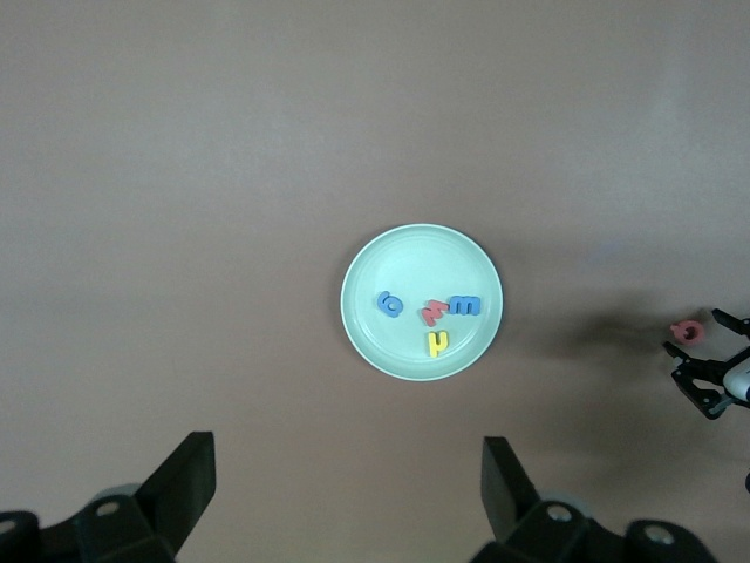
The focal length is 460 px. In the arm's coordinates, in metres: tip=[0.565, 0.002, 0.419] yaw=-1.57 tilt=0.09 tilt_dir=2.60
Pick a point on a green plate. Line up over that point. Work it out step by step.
Green plate: at (417, 263)
Going straight down, the gripper lands at: (385, 282)
Offset right in the image ≈ 0.041 m
Offset up in the image ≈ 0.023 m
Image right, in the arm's axes = (cos(yaw), sin(yaw)) = (cos(-1.57), sin(-1.57)) = (0.001, -1.000)
Image up, in the arm's axes = (-sin(yaw), cos(yaw)) = (1.000, 0.001)
Move = offset right * image right + offset up * image up = 0.041 * (0.001, -1.000) + 0.023 * (1.000, 0.001) = (0.023, -0.041) m
New position = tip + move = (0.565, 0.002) + (0.023, -0.041) = (0.588, -0.039) m
Distance to move = sqrt(0.023^2 + (-0.041)^2) = 0.047 m
Lined up already (within 0.02 m)? 0.047 >= 0.02, so no
